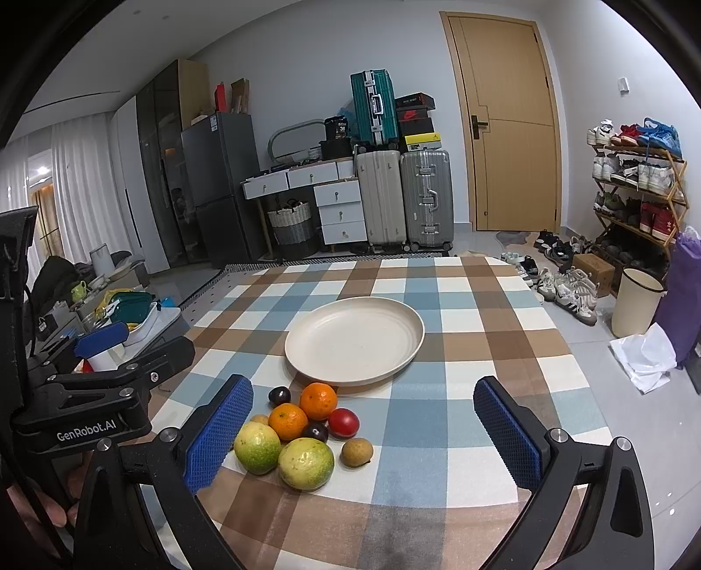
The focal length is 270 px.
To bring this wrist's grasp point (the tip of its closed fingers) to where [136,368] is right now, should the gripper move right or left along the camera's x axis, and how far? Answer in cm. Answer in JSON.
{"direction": "left", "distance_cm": 10.8}

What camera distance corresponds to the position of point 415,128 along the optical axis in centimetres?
160.7

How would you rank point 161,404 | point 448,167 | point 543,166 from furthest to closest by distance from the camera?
point 543,166
point 448,167
point 161,404

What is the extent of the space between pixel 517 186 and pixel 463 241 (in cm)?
78.9

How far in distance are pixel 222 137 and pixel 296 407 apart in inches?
91.80

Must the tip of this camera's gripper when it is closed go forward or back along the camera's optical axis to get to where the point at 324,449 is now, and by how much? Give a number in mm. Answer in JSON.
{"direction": "forward", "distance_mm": 75}

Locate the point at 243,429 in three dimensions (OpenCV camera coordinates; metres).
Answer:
(-0.113, 0.118, 0.216)

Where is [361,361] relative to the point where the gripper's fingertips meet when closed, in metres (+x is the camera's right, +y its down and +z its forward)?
(-0.003, 0.040, 0.225)

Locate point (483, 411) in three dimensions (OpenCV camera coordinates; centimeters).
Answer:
(5.0, 4.4, 9.7)

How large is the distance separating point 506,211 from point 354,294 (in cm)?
219.7

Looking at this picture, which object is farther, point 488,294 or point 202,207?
point 202,207

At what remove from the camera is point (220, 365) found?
14.99 inches

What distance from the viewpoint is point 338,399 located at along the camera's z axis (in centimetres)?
30.4

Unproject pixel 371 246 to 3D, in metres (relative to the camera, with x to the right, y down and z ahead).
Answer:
(0.064, -0.438, 2.017)

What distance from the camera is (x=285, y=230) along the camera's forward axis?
2.04 metres

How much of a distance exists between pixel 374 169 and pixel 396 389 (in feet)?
5.71

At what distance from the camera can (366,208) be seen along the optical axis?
73.53 inches

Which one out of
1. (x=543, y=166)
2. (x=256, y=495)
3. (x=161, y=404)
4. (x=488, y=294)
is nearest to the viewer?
(x=256, y=495)

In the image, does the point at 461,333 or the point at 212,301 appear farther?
the point at 212,301

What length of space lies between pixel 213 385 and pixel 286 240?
1897 mm

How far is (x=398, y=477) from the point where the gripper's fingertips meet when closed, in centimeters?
14.7

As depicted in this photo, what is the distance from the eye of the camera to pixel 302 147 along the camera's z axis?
207.7cm

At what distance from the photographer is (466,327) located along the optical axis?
389 millimetres

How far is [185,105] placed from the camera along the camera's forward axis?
5.262 feet

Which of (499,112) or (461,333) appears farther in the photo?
(499,112)

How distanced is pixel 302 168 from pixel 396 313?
69.73 inches

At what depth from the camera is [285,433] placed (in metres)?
0.24
